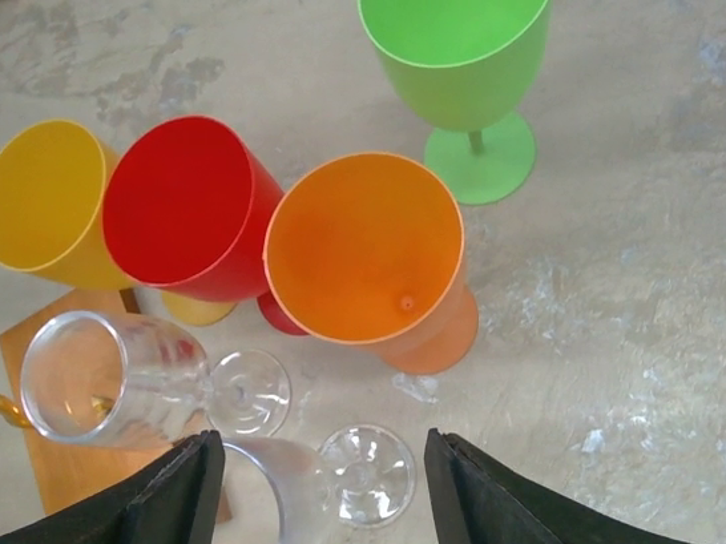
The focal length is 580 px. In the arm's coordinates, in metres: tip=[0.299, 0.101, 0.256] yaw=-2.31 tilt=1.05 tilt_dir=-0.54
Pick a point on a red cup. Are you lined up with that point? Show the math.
Red cup: at (194, 196)
Where the gripper would land if lowered vertically: (450, 438)
Error right in the picture ≈ -0.106 m
Error up in the picture ≈ 0.120 m
Picture right, in the arm's axes = (cos(yaw), sin(yaw)) = (cos(-2.31), sin(-2.31)) = (-0.674, -0.739)
Picture up, in the arm's axes = (-sin(yaw), cos(yaw)) = (0.739, -0.674)
Move = error right × picture right + error up × picture up = -0.106 × (-0.674, -0.739) + 0.120 × (0.739, -0.674) = (0.160, -0.003) m
Target = tip + move = (0.299, 0.101) + (0.160, -0.003) = (0.459, 0.098) m
Length of the move = √(0.160² + (-0.003)²) = 0.160 m
Lined up (within 0.02 m)? 0.160 ≥ 0.02, so no
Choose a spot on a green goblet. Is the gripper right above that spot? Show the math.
Green goblet: at (480, 29)
Where the gripper would land if lowered vertically: (450, 438)
Error right in the picture ≈ 0.040 m
Error up in the picture ≈ 0.195 m
Picture right, in the arm's axes = (cos(yaw), sin(yaw)) = (cos(-2.31), sin(-2.31)) = (-0.674, -0.739)
Picture up, in the arm's axes = (-sin(yaw), cos(yaw)) = (0.739, -0.674)
Move = error right × picture right + error up × picture up = 0.040 × (-0.674, -0.739) + 0.195 × (0.739, -0.674) = (0.117, -0.161) m
Target = tip + move = (0.299, 0.101) + (0.117, -0.161) = (0.416, -0.060) m
Length of the move = √(0.117² + (-0.161)²) = 0.199 m
Lined up (within 0.02 m)? 0.199 ≥ 0.02, so no
